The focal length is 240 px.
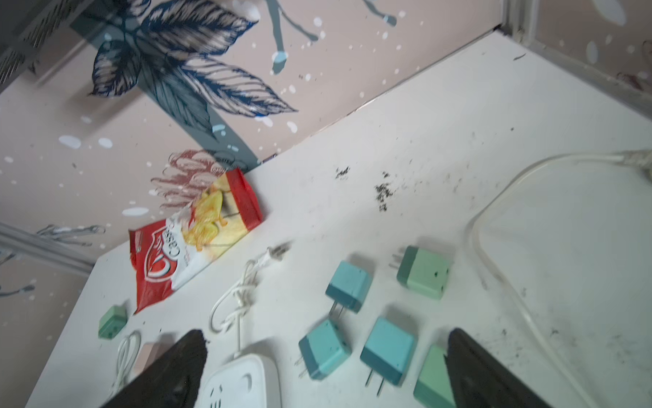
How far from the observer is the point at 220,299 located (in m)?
0.40

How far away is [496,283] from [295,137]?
45.7cm

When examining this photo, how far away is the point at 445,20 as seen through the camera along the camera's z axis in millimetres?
442

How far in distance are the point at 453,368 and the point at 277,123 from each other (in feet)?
1.72

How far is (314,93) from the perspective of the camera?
0.50 m

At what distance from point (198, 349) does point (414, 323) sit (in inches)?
9.16

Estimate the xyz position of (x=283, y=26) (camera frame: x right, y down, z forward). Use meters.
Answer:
(-0.073, -0.287, 0.418)

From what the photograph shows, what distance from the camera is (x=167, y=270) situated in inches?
18.15

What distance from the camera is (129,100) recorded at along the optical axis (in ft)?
1.52

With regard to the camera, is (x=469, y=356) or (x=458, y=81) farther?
(x=458, y=81)

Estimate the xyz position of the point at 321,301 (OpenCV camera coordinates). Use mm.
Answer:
(-6, 120, 324)

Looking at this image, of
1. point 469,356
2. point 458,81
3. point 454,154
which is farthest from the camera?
point 458,81

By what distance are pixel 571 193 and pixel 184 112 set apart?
0.62 meters

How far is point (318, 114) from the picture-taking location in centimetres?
53.5

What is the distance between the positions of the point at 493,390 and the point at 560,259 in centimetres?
23.9

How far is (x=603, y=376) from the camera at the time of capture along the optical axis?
18.6 centimetres

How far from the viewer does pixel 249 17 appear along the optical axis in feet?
1.32

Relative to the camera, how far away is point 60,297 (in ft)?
2.20

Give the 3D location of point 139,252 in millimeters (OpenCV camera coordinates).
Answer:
(-374, 90, 491)

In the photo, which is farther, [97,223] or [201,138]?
[97,223]

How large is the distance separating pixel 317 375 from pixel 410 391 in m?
0.09

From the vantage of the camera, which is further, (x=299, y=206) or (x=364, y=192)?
(x=299, y=206)

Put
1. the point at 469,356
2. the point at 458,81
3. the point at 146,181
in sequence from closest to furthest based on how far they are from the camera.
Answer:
the point at 469,356, the point at 458,81, the point at 146,181
